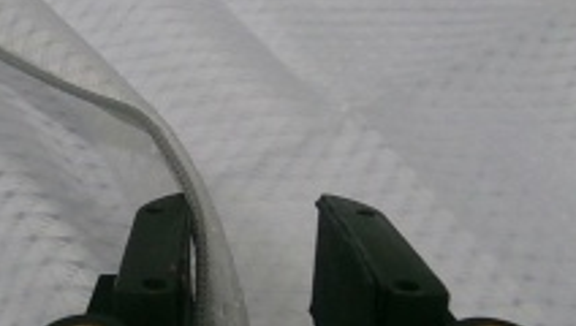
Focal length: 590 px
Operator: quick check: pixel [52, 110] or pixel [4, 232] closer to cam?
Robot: pixel [4, 232]
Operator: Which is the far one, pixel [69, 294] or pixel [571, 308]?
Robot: pixel [571, 308]
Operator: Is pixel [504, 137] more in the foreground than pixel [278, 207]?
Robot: No.
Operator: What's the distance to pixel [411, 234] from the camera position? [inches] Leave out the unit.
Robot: 5.8
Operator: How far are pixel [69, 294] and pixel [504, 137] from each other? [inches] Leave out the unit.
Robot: 4.8
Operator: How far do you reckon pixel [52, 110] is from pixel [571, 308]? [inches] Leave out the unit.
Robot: 5.4
